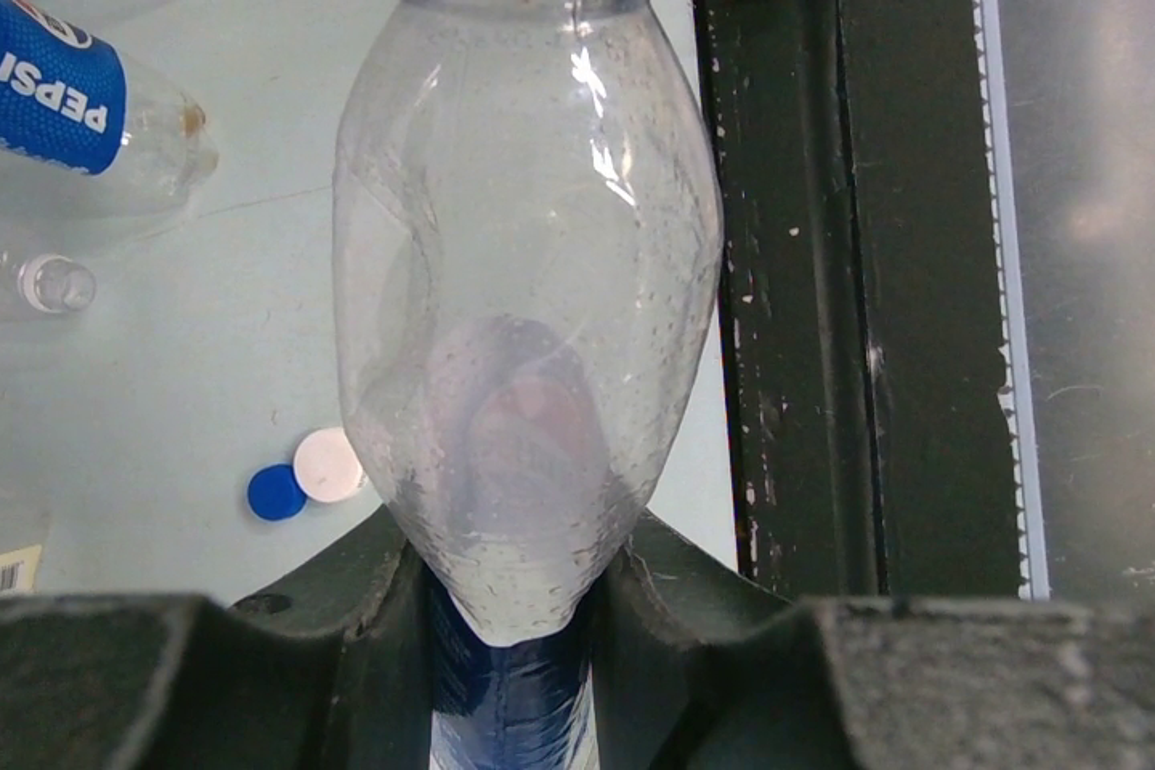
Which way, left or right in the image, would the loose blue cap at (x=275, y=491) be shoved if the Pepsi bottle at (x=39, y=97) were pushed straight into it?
right

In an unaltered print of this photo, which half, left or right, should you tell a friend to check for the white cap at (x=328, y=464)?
left

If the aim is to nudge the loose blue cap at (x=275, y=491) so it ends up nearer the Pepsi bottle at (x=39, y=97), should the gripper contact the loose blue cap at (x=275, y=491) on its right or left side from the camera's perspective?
right

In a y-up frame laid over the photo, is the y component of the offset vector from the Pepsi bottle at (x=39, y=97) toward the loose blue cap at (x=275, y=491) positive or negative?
negative

